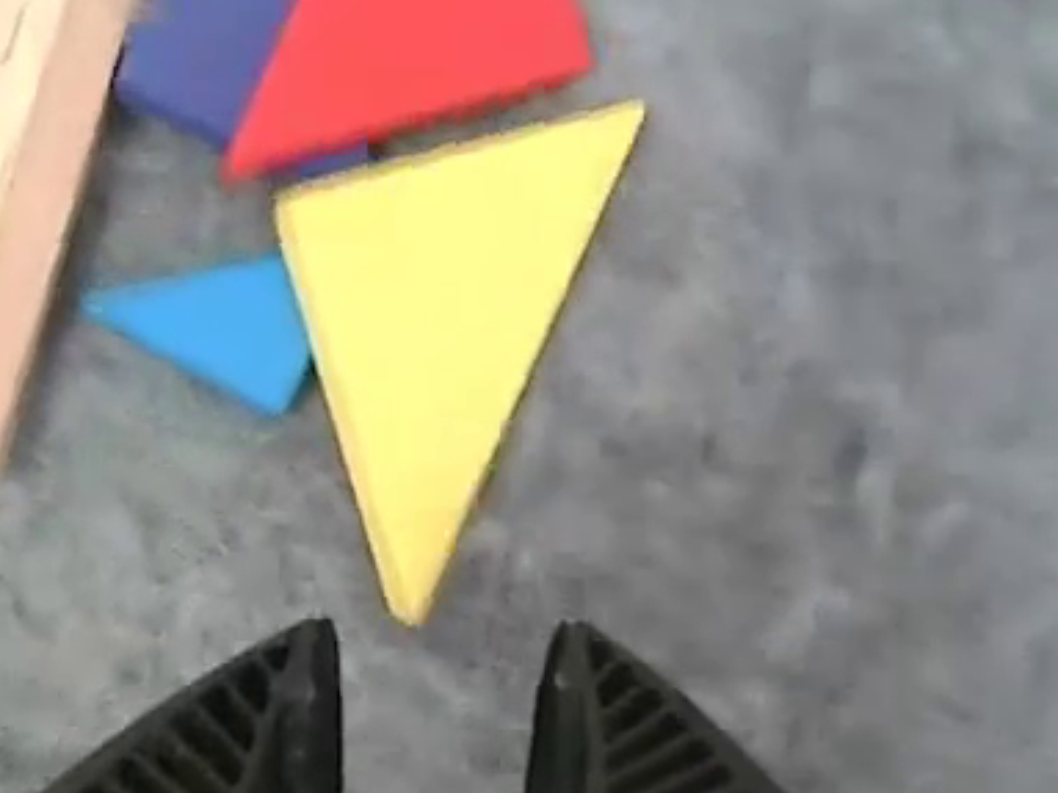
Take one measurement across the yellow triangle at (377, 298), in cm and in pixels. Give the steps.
Actual span ≈ 4.4 cm
Opposite edges: (286, 258), (534, 368)
Span in the image = √((534 − 286)² + (368 − 258)²) = 271 px
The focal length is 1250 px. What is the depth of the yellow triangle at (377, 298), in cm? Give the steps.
Depth = focal length × actual span / span in the image = 1250 × 4.4 / 271 = 20.3 cm
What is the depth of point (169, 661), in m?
0.201
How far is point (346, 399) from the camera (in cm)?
19.8
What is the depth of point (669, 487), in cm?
22.0
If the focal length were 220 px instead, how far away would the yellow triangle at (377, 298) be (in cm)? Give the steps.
Depth = focal length × actual span / span in the image = 220 × 4.4 / 271 = 3.6 cm
